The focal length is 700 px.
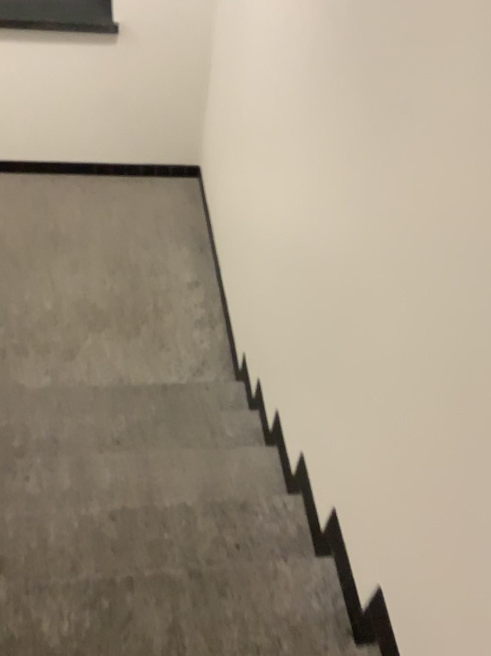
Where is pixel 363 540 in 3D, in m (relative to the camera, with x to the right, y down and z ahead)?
(0.30, 0.54, 1.78)

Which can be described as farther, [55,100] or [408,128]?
[55,100]

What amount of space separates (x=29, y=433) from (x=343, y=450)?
1357 millimetres

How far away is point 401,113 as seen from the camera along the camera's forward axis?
1.52m

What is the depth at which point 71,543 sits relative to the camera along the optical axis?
80.5 inches

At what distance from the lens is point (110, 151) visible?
443cm

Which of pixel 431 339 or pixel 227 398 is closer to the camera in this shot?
pixel 431 339

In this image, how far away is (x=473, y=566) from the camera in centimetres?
124

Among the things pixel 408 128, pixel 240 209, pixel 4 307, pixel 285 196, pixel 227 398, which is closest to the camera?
pixel 408 128

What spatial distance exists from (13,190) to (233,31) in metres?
1.75

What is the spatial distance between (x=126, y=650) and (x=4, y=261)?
2.63 meters

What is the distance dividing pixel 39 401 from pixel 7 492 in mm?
669

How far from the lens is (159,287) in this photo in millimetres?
3844

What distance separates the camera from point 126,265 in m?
3.95

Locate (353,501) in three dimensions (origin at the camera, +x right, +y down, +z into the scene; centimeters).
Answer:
(29, 46, 187)

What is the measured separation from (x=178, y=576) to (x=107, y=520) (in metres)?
0.36

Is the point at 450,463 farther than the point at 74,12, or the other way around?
the point at 74,12

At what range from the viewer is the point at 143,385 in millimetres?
3143

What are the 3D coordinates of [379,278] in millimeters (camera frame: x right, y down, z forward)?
(316, -118, 1659)

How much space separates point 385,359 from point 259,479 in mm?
1011

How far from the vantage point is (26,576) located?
74.4 inches

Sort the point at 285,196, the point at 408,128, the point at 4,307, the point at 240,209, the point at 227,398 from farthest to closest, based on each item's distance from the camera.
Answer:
the point at 4,307 > the point at 240,209 > the point at 227,398 > the point at 285,196 > the point at 408,128

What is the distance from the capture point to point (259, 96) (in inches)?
113
